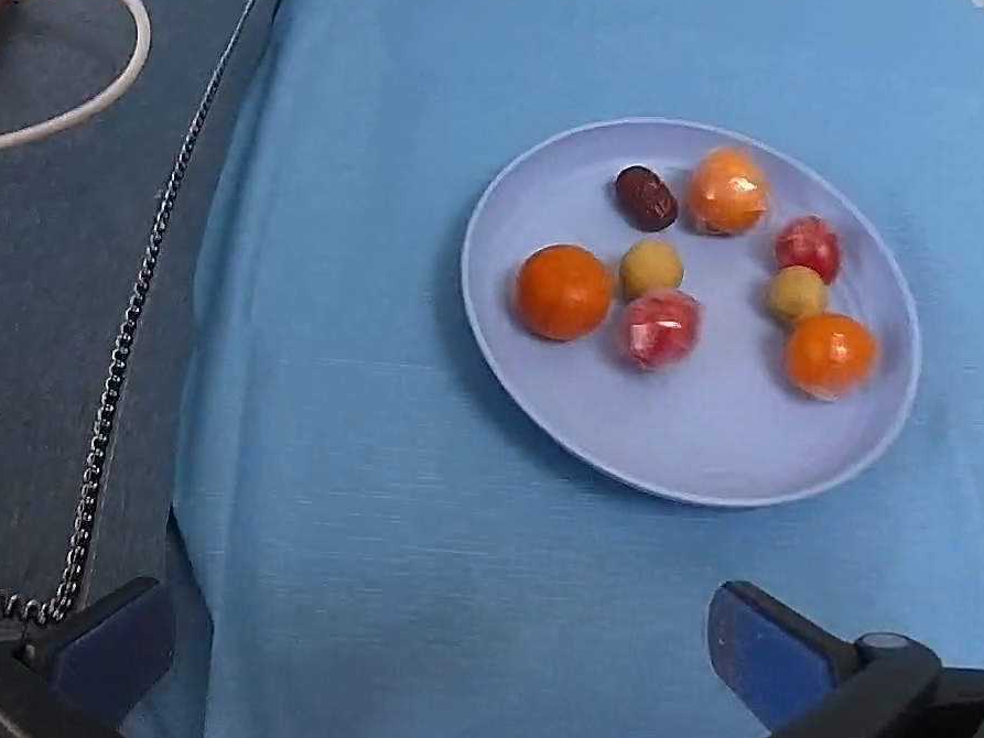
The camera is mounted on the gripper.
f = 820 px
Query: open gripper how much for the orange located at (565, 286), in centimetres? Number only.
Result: 4
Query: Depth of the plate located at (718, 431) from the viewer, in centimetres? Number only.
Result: 31
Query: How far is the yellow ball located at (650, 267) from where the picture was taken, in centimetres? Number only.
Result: 33
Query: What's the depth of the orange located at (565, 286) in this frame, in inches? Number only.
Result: 12
